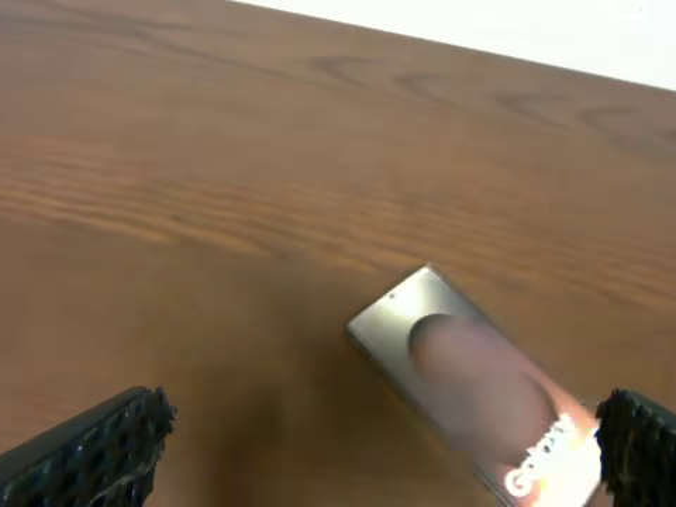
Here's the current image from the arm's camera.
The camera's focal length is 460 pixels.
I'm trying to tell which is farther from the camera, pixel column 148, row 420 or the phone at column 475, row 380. The phone at column 475, row 380
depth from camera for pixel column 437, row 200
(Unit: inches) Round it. Roughly 15 in
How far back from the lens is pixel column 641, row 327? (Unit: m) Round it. Roughly 0.31 m
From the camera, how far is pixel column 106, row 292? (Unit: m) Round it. Roughly 0.29 m
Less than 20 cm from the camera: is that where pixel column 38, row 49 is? No
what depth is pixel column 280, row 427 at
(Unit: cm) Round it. Roughly 25 cm
